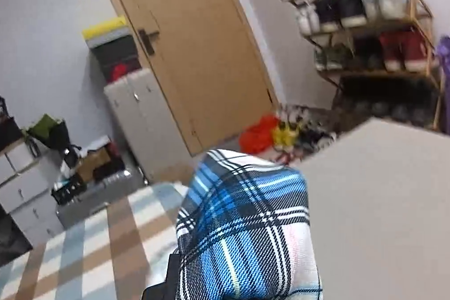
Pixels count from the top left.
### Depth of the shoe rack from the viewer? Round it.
That's 27 inches.

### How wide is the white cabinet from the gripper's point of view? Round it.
I'd say 11 inches.

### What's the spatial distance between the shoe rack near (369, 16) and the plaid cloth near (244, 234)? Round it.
I'd say 43 inches.

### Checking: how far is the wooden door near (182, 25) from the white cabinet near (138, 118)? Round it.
~34 inches

